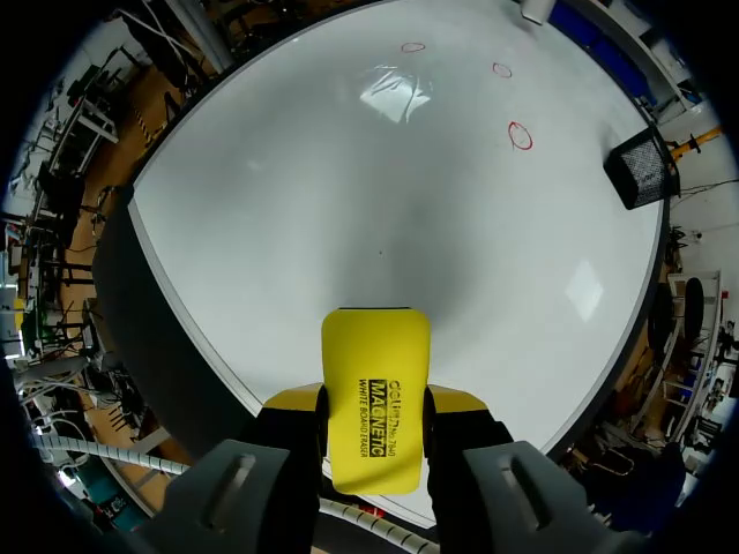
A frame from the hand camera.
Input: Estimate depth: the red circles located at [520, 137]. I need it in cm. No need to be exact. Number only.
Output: 18
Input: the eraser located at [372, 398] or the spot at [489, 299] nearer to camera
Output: eraser located at [372, 398]
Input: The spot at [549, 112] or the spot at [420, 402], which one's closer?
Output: spot at [420, 402]
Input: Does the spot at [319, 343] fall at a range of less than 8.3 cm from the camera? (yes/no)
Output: no
